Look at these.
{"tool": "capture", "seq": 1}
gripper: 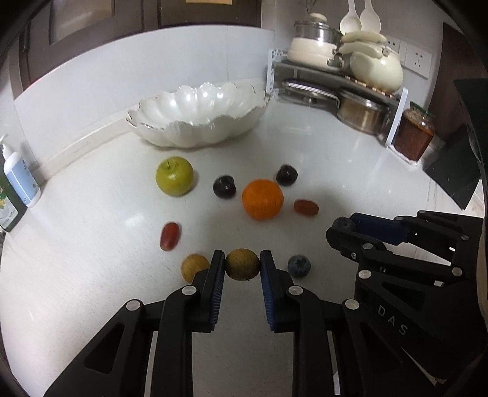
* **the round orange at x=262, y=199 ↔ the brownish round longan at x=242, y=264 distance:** 9.2 cm
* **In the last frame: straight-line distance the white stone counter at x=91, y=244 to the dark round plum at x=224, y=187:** 18.8 cm
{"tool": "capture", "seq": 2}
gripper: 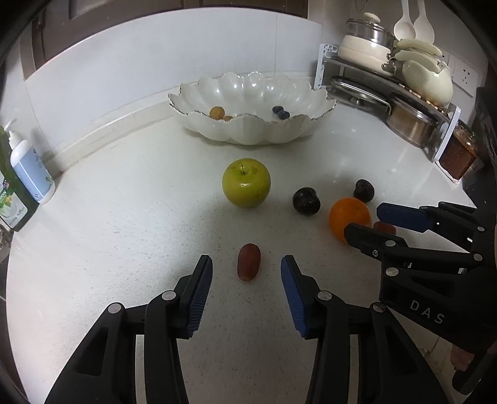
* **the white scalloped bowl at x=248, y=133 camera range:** 21.7 cm
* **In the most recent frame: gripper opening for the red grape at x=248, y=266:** 1.9 cm
